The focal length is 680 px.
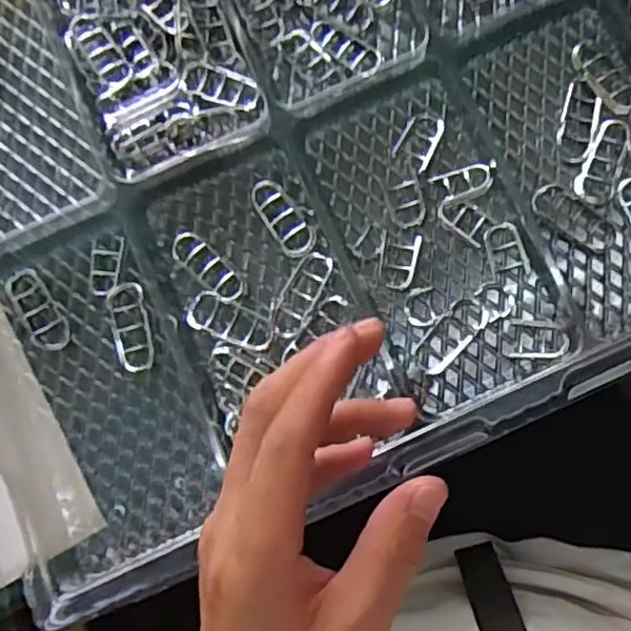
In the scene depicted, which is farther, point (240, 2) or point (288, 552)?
point (240, 2)

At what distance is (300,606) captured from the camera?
0.247 m

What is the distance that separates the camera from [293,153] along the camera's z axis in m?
0.416

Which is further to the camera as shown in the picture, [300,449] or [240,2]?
[240,2]

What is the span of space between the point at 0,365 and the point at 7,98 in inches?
6.58

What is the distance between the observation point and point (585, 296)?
372 mm

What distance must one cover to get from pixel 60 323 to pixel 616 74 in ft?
1.186

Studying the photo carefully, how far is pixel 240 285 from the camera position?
416 millimetres

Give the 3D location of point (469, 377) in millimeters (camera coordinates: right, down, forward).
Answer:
(89, 35, 380)

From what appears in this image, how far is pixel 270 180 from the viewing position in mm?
423

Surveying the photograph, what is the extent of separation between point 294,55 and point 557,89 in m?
0.164

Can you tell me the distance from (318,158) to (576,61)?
0.541 feet

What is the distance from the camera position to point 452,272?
39.1 cm

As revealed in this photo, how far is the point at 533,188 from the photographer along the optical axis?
0.389 metres

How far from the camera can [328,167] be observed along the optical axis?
1.366ft

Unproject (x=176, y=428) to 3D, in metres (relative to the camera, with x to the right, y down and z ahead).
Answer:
(-0.076, 0.065, 0.414)

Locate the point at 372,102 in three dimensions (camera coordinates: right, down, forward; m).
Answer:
(0.037, -0.130, 0.417)

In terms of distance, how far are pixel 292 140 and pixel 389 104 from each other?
0.206 ft

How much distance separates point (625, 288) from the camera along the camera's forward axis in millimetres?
367

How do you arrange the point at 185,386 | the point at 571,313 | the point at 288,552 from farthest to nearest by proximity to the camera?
the point at 185,386, the point at 571,313, the point at 288,552

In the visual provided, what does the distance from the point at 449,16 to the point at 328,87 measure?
87 millimetres

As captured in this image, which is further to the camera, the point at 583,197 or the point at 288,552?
the point at 583,197

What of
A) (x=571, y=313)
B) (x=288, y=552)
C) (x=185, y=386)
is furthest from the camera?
(x=185, y=386)
